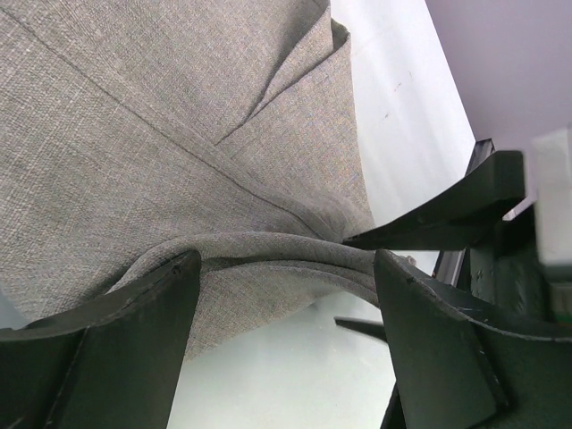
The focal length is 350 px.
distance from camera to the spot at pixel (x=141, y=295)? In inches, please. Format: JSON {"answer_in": 3.7}
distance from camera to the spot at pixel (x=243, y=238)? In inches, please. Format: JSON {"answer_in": 6.5}
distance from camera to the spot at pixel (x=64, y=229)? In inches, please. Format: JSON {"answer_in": 5.0}
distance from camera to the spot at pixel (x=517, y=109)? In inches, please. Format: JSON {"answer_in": 22.9}
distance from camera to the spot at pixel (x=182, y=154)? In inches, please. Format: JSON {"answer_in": 6.4}
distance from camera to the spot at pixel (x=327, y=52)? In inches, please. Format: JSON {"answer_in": 9.6}
